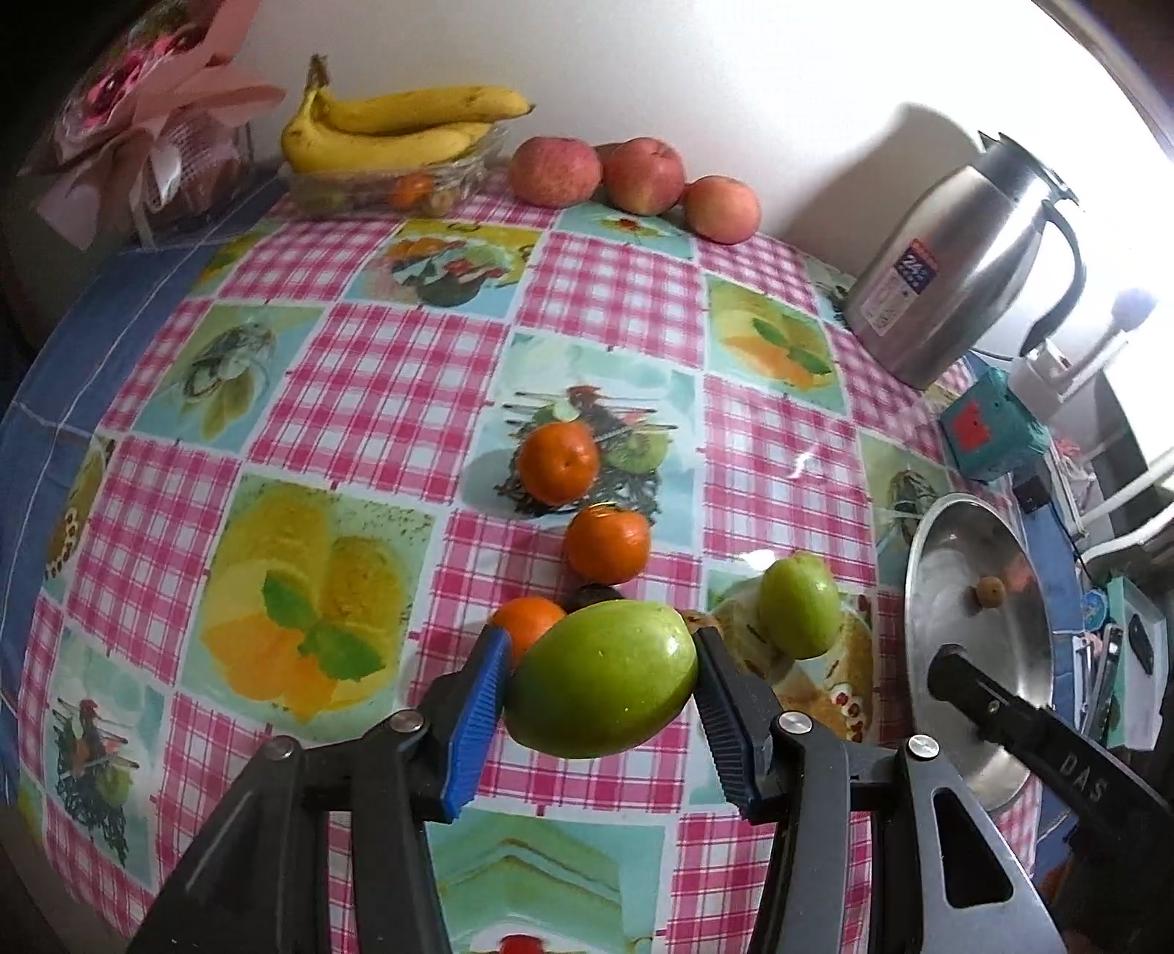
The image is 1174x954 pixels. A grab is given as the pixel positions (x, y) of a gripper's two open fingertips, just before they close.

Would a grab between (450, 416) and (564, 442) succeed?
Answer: No

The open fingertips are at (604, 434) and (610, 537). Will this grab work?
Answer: No

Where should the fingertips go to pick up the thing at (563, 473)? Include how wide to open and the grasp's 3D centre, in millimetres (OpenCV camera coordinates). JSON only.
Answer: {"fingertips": [[495, 459], [613, 491]], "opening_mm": 58, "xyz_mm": [-19, -19, 208]}

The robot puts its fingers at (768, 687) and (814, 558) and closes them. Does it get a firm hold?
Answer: Yes

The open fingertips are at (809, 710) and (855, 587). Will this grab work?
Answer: No

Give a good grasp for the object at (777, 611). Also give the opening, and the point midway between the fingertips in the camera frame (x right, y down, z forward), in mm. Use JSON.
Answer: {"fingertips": [[758, 556], [814, 668]], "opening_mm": 64, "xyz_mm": [94, 47, 204]}

